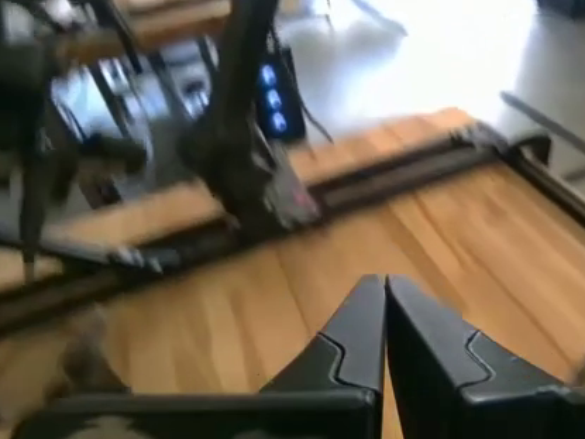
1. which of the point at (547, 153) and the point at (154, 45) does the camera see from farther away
point at (154, 45)
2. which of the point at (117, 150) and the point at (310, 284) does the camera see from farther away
point at (310, 284)
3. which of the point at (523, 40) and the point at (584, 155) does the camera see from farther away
point at (523, 40)
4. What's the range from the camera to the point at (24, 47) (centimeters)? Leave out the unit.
30.0
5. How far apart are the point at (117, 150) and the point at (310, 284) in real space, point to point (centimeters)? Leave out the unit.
26.7
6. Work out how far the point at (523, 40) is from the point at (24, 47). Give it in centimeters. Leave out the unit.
317.5
